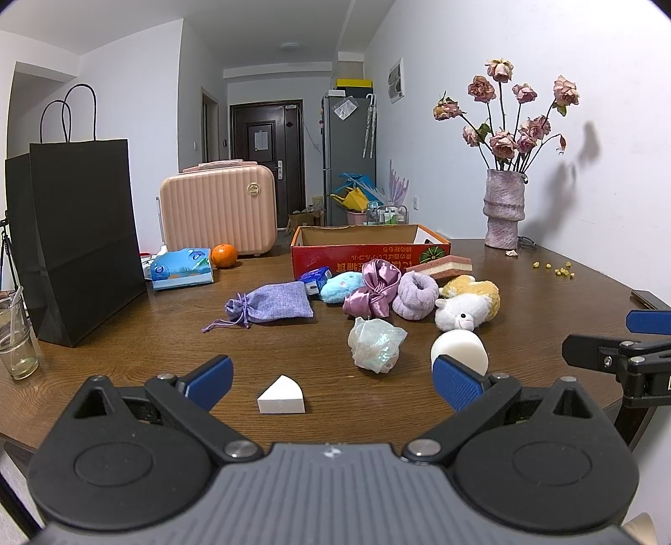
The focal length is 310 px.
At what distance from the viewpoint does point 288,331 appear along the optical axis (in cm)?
43.7

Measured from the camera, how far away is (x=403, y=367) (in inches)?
13.78

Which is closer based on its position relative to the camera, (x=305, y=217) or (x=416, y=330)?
(x=416, y=330)

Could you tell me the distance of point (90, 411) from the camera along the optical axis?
2.67 inches

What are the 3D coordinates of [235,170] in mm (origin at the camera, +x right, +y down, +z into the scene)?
(-242, -271, 713)

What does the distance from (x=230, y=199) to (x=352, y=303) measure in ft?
1.534

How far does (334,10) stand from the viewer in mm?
2293

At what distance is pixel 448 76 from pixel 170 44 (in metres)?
2.593

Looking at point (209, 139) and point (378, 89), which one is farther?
point (209, 139)

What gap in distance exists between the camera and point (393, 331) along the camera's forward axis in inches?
13.20

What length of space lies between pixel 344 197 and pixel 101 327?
285.1 cm

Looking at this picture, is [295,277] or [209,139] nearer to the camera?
[295,277]

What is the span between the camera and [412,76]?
1.891 meters

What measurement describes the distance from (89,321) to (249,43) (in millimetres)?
4105

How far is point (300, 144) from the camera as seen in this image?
4.666 meters

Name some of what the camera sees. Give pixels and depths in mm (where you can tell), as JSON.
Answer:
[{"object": "wall", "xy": [608, 105]}, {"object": "white wedge sponge", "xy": [282, 396], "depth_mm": 278}, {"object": "wooden tabletop", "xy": [545, 302], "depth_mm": 494}]

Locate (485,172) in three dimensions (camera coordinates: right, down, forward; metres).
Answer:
(0.685, -0.491, 1.244)

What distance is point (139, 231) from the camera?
269.8cm
